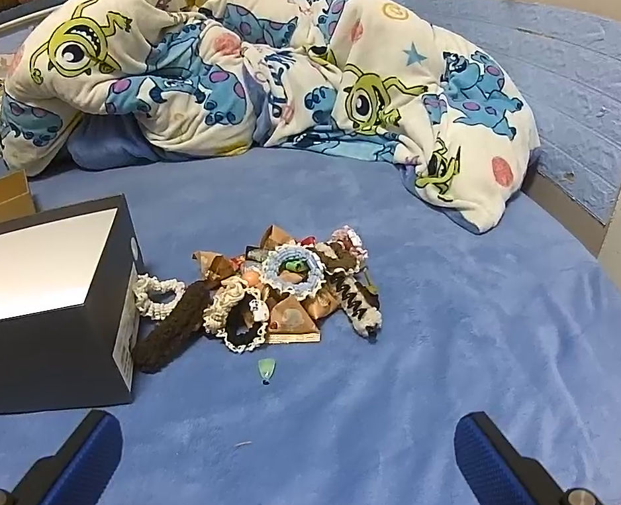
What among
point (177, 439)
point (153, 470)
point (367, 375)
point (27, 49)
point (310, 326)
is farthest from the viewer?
point (27, 49)

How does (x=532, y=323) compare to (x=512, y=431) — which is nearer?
(x=512, y=431)

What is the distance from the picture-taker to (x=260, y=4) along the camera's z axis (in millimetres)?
860

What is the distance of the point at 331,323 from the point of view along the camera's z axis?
426 millimetres

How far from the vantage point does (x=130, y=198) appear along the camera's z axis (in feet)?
2.32

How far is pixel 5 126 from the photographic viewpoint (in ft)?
2.42

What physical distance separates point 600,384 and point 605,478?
0.369ft

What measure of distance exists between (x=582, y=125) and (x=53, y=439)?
0.96 meters

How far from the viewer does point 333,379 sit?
365mm

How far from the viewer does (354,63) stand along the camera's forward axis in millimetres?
837

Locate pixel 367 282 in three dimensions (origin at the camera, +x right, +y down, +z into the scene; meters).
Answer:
(0.067, 0.035, 0.478)

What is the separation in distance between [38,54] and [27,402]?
2.264 ft

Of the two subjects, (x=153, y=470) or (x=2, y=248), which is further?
(x=2, y=248)

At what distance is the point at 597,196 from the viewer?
639 mm

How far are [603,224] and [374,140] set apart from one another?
50.8 cm

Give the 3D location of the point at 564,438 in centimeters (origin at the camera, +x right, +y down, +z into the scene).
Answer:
(23.9, 16.3, 29.3)

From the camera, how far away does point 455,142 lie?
0.64 meters

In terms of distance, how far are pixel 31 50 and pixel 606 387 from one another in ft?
3.57

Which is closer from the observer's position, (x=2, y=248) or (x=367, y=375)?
(x=367, y=375)

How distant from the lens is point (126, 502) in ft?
0.85

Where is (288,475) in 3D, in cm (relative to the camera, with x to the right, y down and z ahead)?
(-1.5, 17.6, 28.8)

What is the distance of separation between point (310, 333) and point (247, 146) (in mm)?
586

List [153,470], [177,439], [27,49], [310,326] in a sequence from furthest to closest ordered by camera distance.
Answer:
[27,49], [310,326], [177,439], [153,470]
